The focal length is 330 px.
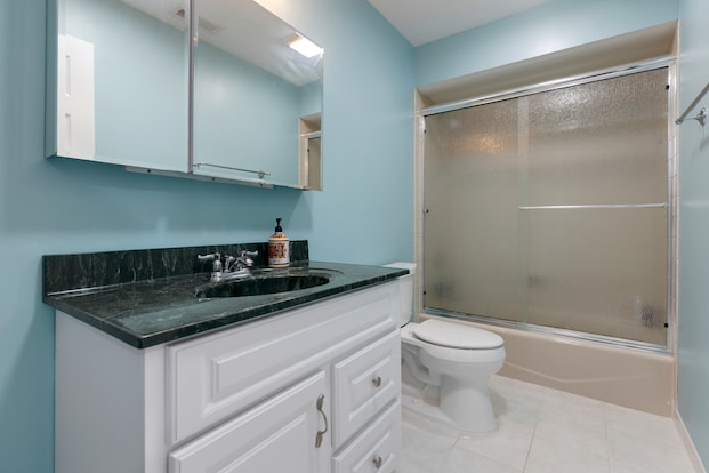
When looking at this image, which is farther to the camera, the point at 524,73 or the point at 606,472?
the point at 524,73

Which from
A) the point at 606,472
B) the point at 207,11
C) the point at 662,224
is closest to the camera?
the point at 207,11

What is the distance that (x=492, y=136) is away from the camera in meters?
2.40

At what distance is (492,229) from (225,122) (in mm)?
1941

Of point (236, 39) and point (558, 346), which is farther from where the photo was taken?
point (558, 346)

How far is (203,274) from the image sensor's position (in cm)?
115

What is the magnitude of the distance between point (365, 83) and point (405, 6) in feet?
1.81

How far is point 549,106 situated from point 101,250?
2547mm

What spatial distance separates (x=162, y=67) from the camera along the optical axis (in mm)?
1044

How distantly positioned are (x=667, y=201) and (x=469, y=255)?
1140mm

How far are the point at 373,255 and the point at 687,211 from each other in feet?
5.05

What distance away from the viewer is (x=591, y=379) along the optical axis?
1931mm

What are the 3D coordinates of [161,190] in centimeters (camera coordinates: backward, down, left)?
(-107, -15, 62)

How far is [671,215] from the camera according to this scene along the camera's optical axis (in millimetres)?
1808

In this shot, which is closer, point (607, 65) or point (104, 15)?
point (104, 15)

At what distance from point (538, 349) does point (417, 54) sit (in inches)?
87.0

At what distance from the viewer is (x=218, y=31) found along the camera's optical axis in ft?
3.88

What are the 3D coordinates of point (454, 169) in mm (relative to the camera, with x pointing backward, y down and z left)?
(-2565, -519, -780)

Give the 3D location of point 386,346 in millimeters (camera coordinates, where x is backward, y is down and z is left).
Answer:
(-1186, 394, -115)

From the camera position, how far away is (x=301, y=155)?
59.5 inches

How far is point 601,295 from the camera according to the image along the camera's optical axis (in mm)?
2066

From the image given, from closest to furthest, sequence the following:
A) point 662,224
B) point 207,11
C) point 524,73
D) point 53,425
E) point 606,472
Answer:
point 53,425 < point 207,11 < point 606,472 < point 662,224 < point 524,73

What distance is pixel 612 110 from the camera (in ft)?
6.69
